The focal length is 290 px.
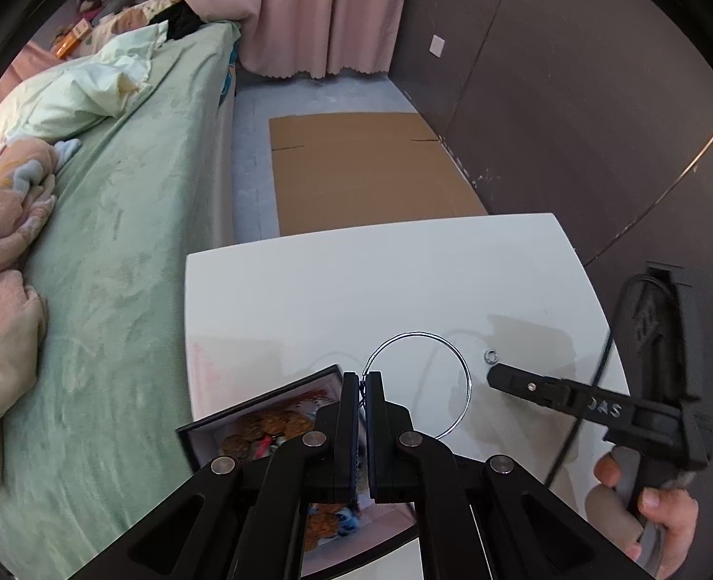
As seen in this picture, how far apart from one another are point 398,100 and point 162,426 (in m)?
1.523

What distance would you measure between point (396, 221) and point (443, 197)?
0.218 metres

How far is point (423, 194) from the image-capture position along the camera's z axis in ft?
3.032

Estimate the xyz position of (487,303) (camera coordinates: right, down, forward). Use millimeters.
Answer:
(122, 11, 257)

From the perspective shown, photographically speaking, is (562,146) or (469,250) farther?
(562,146)

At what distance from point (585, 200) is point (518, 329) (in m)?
0.561

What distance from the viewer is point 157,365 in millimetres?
198

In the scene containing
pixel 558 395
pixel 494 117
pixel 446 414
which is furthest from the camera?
pixel 494 117

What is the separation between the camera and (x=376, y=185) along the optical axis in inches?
36.17

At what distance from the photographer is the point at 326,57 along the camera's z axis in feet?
3.590

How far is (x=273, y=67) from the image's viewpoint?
1091mm

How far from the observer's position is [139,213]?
0.262m

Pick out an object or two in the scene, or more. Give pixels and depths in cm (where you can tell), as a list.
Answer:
- dark wall (572, 92)
- white table (357, 278): 25.1 cm
- thin silver bangle (457, 354)
- open black jewelry box (262, 426): 16.2 cm

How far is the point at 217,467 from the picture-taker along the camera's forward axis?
0.059 meters

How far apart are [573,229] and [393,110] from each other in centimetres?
96.5

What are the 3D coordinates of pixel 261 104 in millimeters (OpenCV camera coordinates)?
(-435, -855, 1105)

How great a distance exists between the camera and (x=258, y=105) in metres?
1.100

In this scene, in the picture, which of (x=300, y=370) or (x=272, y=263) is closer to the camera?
(x=300, y=370)
